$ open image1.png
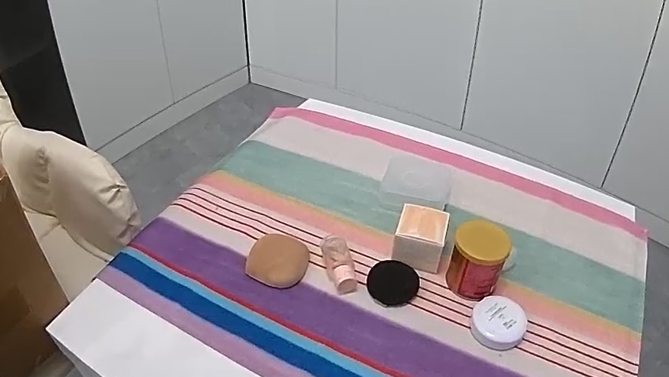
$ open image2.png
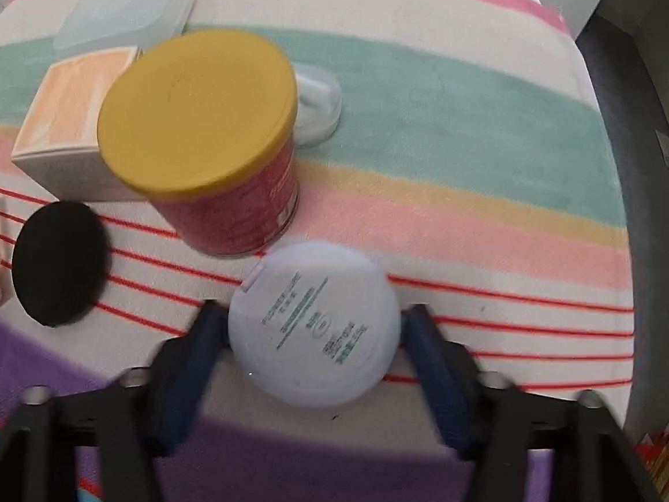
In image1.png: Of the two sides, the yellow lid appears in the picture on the right.
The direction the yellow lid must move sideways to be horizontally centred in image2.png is right.
